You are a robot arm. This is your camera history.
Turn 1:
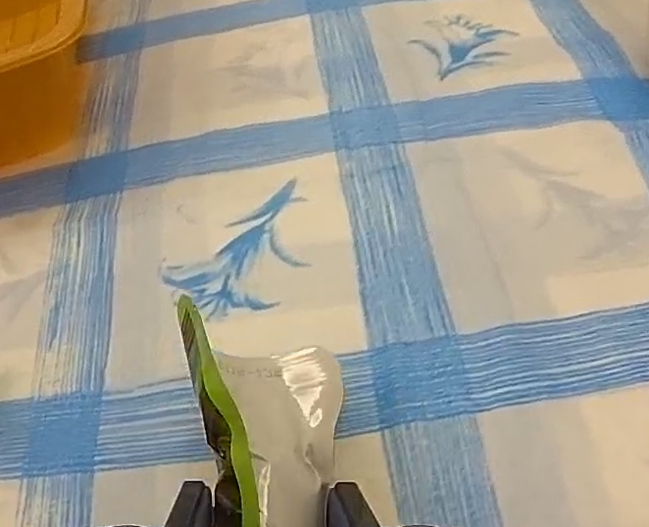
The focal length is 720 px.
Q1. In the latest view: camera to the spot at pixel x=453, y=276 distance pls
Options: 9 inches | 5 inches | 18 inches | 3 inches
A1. 9 inches

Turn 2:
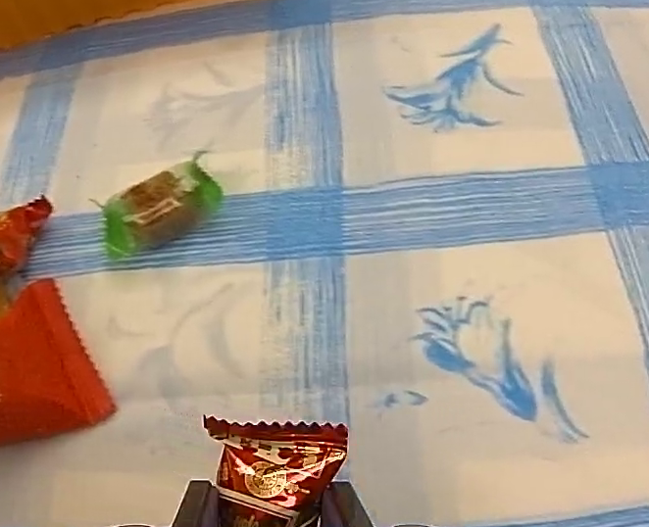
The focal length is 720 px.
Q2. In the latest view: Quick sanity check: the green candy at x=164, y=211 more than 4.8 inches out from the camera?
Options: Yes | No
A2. Yes

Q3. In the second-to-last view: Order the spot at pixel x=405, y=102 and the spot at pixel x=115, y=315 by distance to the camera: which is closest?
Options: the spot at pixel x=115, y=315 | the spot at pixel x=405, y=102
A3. the spot at pixel x=115, y=315

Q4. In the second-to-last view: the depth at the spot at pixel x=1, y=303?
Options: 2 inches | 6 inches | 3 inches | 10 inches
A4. 10 inches

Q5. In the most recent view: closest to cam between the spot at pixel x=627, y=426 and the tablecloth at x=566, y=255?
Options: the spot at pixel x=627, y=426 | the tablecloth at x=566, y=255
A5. the spot at pixel x=627, y=426

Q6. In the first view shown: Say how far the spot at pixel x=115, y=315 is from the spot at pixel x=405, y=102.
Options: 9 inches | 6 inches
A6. 6 inches

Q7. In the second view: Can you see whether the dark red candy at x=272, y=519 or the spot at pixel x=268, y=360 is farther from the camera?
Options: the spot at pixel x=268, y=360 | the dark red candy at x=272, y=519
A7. the spot at pixel x=268, y=360

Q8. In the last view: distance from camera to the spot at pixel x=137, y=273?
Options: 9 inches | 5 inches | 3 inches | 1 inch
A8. 9 inches

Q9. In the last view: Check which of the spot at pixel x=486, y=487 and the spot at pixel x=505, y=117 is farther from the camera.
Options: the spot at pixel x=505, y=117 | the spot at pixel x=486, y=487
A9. the spot at pixel x=505, y=117

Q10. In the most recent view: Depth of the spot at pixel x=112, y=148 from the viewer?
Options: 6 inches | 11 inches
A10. 11 inches

